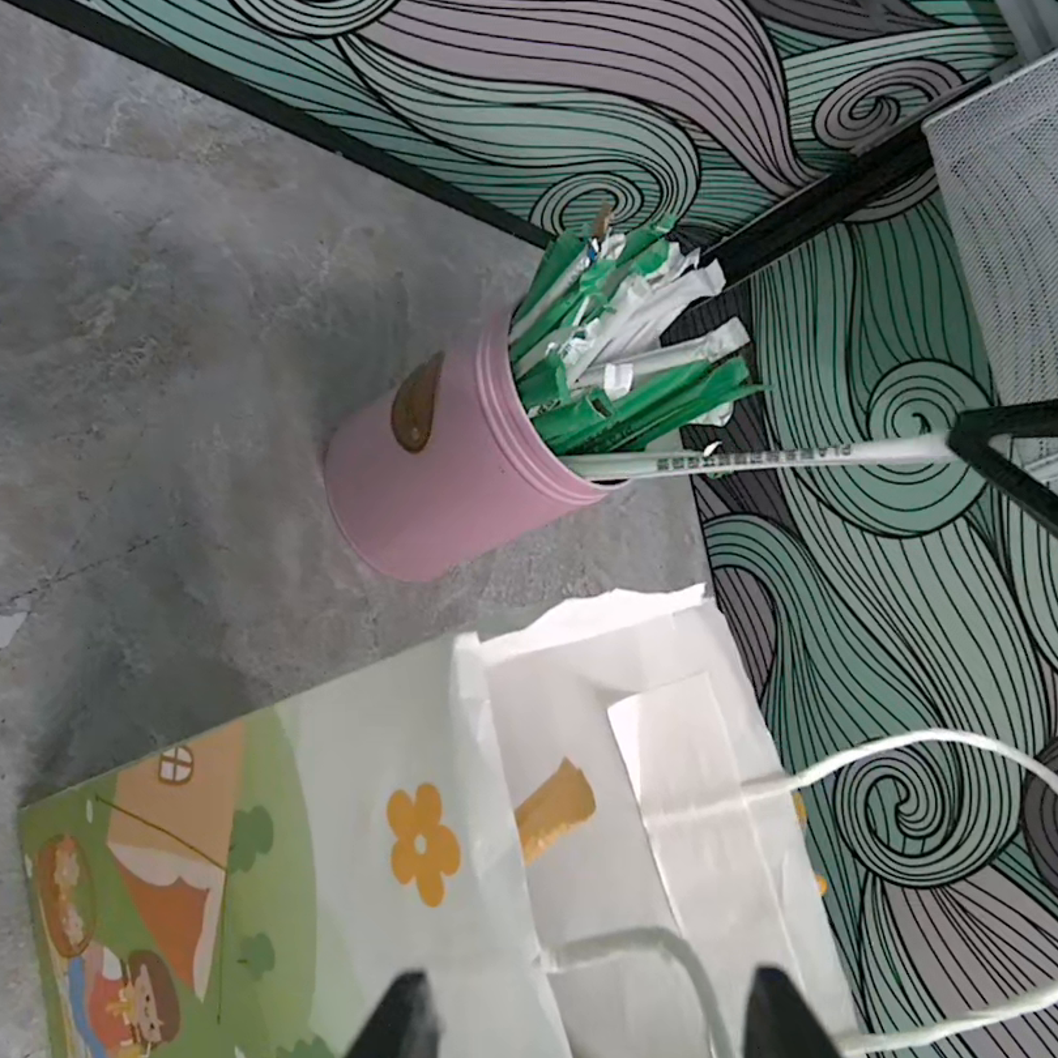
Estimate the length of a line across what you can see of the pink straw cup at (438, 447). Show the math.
Actual size: about 9.5 cm
Edges: (399, 386), (500, 543)
Size in the image = sqrt((500 - 399)^2 + (543 - 386)^2) = 187 px
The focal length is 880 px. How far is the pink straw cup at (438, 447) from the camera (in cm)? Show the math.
Distance from the camera = focal length * actual size / size in the image = 880 * 9.5 / 187 = 44.7 cm
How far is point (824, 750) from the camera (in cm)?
79.3
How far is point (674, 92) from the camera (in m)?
0.686
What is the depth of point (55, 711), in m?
0.369
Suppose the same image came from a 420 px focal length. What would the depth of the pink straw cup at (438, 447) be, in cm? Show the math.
Distance from the camera = focal length * actual size / size in the image = 420 * 9.5 / 187 = 21.3 cm
